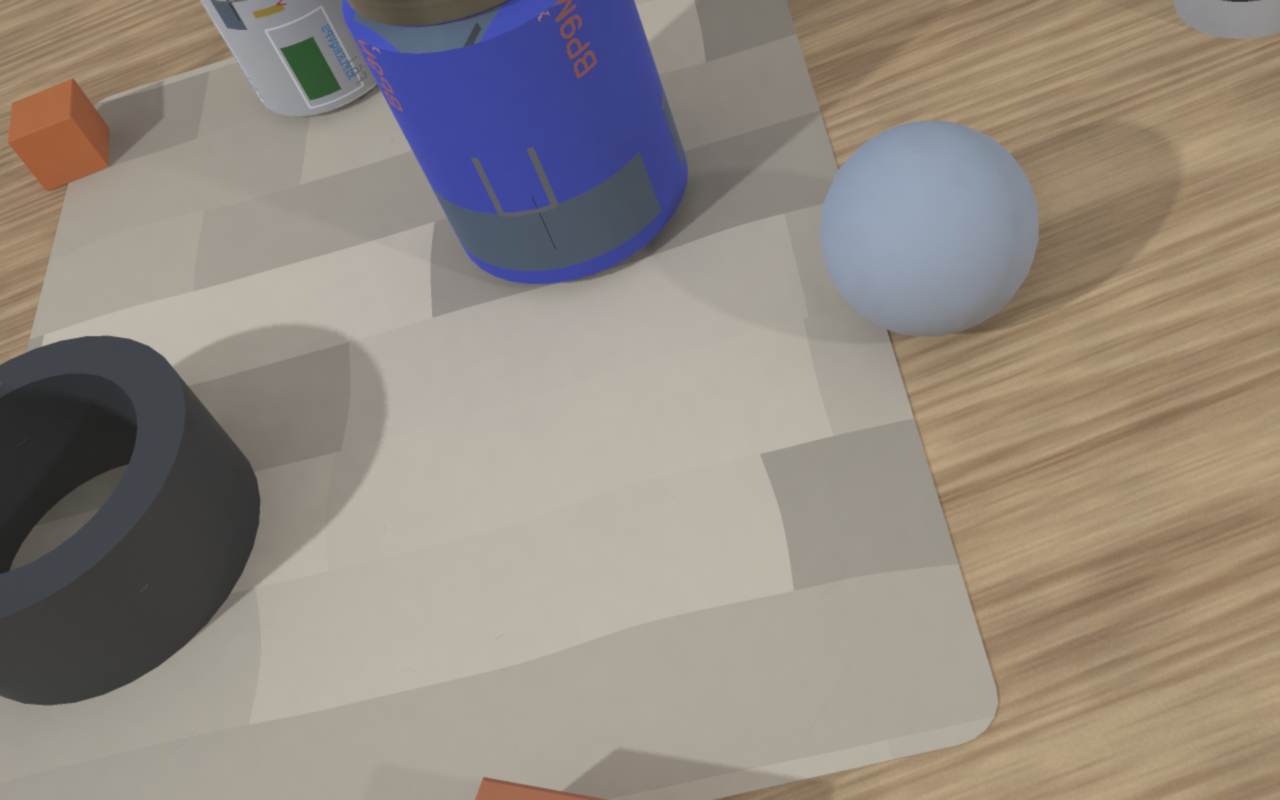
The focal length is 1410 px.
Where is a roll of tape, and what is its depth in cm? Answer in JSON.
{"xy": [136, 540], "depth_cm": 40.2}
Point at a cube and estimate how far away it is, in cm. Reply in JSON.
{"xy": [59, 135], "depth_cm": 59.1}
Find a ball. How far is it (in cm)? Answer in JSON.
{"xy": [929, 228], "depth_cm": 38.0}
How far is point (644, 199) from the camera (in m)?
0.47
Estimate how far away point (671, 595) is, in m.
0.39
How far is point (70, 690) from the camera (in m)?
0.42
